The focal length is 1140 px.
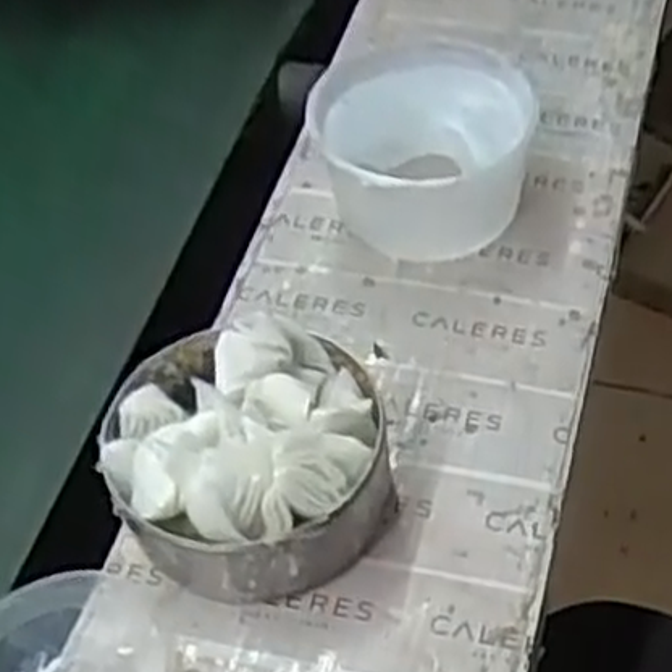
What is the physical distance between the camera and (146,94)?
2.686 ft

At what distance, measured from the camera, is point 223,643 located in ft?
1.61

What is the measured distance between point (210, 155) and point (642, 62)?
275 mm

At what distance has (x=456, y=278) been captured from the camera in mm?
617

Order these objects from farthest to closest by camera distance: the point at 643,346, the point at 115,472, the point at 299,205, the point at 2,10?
the point at 643,346, the point at 2,10, the point at 299,205, the point at 115,472

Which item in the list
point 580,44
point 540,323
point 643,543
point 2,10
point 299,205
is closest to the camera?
point 540,323

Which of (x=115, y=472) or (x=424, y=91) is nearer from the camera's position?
(x=115, y=472)

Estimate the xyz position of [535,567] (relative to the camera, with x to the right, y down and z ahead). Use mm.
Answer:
(89, 103, 496)

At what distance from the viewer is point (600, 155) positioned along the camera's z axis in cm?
67.1

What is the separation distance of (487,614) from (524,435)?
3.92 inches

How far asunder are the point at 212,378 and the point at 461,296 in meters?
0.15

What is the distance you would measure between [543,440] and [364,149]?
18.8 centimetres

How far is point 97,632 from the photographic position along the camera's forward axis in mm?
498

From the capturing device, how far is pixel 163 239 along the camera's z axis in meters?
0.69

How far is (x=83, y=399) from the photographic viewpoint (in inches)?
24.34

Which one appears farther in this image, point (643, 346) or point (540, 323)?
point (643, 346)

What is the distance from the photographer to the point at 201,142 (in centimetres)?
77.1

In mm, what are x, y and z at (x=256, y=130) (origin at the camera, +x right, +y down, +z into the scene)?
(-48, -128, 757)

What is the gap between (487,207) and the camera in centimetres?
61.8

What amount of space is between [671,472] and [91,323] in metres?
1.10

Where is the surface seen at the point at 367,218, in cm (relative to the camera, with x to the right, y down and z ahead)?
(1.9, -6.3, 64.0)

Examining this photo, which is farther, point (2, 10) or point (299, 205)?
point (2, 10)

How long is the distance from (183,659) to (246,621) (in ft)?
0.10
